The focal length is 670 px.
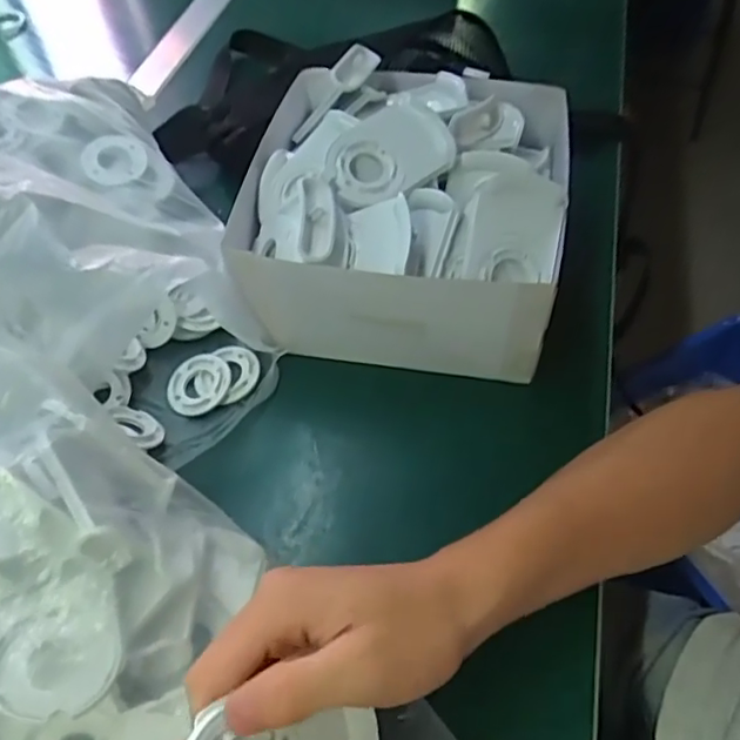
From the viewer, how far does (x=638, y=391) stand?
118.6 centimetres

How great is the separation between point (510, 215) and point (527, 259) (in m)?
0.03

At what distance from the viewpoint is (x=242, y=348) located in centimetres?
45.9

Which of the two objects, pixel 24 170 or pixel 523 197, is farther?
pixel 24 170

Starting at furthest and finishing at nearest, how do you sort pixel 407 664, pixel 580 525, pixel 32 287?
pixel 32 287, pixel 580 525, pixel 407 664

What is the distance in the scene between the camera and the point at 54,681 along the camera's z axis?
0.28 m

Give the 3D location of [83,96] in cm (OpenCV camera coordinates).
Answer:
(-21.3, -20.3, 50.1)

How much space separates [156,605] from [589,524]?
208 mm

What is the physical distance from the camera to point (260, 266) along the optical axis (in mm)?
399

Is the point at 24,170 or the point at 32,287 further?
the point at 24,170

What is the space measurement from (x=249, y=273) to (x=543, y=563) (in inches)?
9.18

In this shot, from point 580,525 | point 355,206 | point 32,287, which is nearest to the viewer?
point 580,525

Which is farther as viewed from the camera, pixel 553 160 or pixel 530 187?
pixel 553 160

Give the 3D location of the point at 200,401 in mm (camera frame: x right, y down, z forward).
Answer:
(-110, 20, 437)

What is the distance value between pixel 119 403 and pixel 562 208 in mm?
303

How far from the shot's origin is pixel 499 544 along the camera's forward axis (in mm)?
304

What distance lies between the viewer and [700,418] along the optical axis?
35.9 cm

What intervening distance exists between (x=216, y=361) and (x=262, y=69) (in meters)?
0.39

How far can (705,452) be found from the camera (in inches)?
13.27

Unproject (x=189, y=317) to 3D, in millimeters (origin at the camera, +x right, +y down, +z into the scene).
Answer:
(-124, -36, 463)

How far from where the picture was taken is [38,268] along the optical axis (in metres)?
0.37

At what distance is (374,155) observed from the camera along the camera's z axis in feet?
1.41

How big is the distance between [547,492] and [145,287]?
24.0 centimetres
